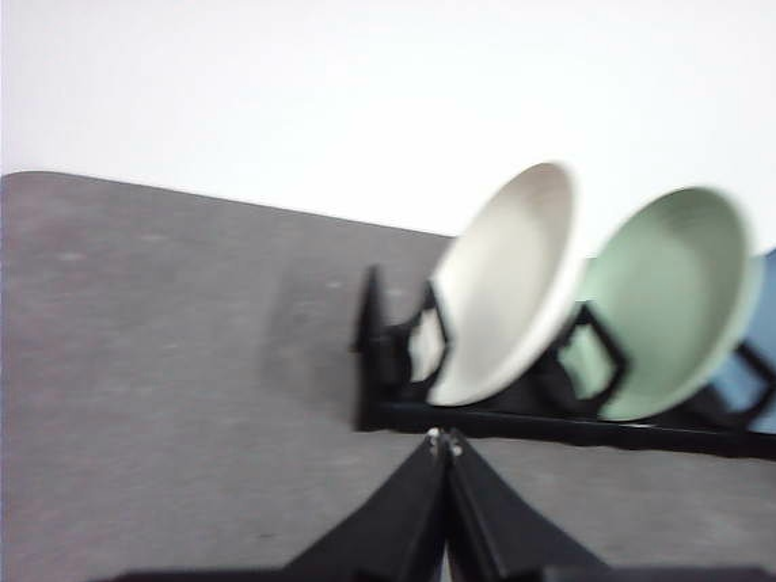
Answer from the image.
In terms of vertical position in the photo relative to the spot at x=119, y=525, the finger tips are further up.
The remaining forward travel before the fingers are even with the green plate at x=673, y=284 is 38.3 cm.
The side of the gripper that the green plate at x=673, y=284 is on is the right.
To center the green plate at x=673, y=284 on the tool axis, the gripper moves 19.2 cm right and 7.6 cm down.
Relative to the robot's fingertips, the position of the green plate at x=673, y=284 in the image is higher.
